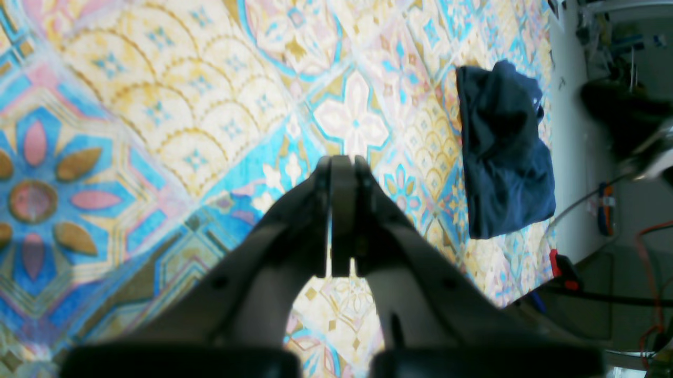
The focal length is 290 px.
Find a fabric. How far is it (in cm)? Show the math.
Location: (506, 153)
Edges: (499, 62), (513, 231)
Apparent span = √((513 − 499)² + (231 − 62)²) = 170 px
Real span ≈ 24.1 cm
Depth = focal length × real span / apparent span = 290 × 24.1 / 170 = 41.1 cm
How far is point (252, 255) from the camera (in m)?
0.072
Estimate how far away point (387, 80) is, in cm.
27.2
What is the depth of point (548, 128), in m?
0.662
